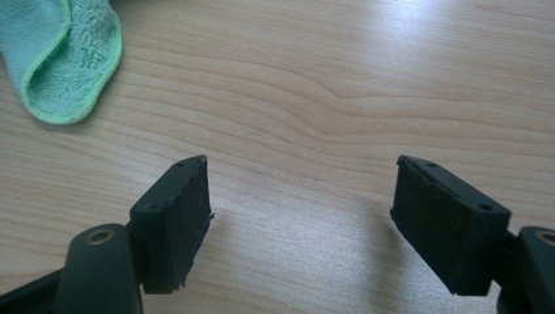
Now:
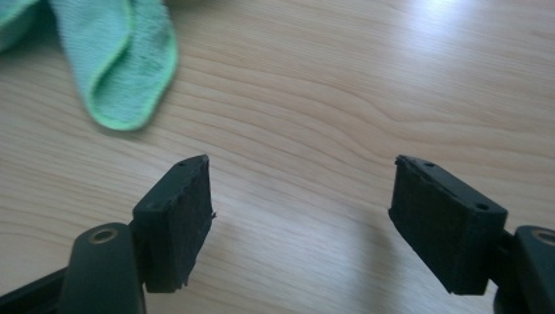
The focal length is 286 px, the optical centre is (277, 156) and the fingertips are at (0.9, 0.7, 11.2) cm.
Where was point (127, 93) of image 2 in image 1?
[68, 86]
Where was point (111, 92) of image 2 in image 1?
[51, 86]
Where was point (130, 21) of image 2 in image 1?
[68, 12]
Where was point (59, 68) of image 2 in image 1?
out of view
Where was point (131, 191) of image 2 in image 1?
[74, 185]
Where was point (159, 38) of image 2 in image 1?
[100, 29]
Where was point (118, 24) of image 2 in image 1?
[55, 15]
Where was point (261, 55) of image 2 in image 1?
[209, 41]
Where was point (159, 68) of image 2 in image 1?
[101, 60]
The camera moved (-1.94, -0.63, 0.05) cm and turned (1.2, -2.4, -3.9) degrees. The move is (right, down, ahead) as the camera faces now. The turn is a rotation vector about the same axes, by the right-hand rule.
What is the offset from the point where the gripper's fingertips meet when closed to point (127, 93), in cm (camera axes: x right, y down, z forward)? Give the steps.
Match in image 1: (68, 86)
Lens distortion: small
Without the rotation = (68, 86) rotated by (-1.2, 2.4, 3.9) degrees = (92, 81)
Disparity in x = 92 - 127 = -35 px
Pixels from centre = 92 - 277 = -185 px
Depth = (focal length * move right - pixels from centre * move ahead) / disparity = (286 * (-1.94) - (-185) * 0.05) / (-35) = (-554.84 - (-9.25)) / (-35) = -545.59 / (-35) = 15.6 cm
Right of the camera = (x - centre x) * depth / focal length = (127 - 277) * 15.6 / 286 = -8.2 cm
Down from the camera = (y - centre y) * depth / focal length = (93 - 156) * 15.6 / 286 = -3.4 cm
From the fingertips = (right, down, depth) - fingertips = (-8.2, -3.4, 15.6) - (0.9, 0.7, 11.2) = (-9.1, -4.1, 4.4) cm
Between the fingers? no
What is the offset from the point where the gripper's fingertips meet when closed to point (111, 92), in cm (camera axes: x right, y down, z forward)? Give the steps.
Match in image 1: (51, 86)
Lens distortion: small
Without the rotation = (51, 86) rotated by (-1.2, 2.4, 3.9) degrees = (76, 80)
Disparity in x = 76 - 111 = -35 px
Pixels from centre = 76 - 277 = -201 px
Depth = (focal length * move right - pixels from centre * move ahead) / disparity = (286 * (-1.94) - (-201) * 0.05) / (-35) = (-554.84 - (-10.05)) / (-35) = -544.79 / (-35) = 15.6 cm
Right of the camera = (x - centre x) * depth / focal length = (111 - 277) * 15.6 / 286 = -9.1 cm
Down from the camera = (y - centre y) * depth / focal length = (92 - 156) * 15.6 / 286 = -3.5 cm
From the fingertips = (right, down, depth) - fingertips = (-9.1, -3.5, 15.6) - (0.9, 0.7, 11.2) = (-10.0, -4.2, 4.4) cm
Between the fingers? no
